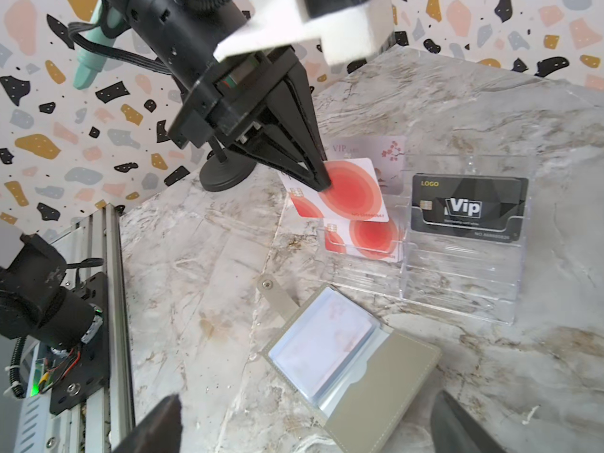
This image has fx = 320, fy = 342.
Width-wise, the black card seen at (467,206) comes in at 54 millimeters.
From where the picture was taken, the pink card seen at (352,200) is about 267 millimeters away.
